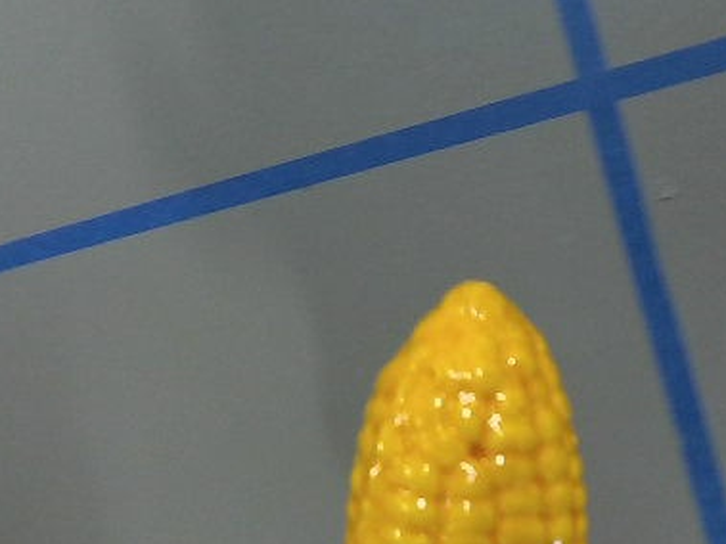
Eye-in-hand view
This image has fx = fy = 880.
Say the depth of the point at (552, 217).
28.5 cm
Say the depth of the point at (543, 161).
28.4 cm
Say the depth of the point at (650, 410).
28.2 cm
Say the depth of the point at (656, 328).
27.9 cm
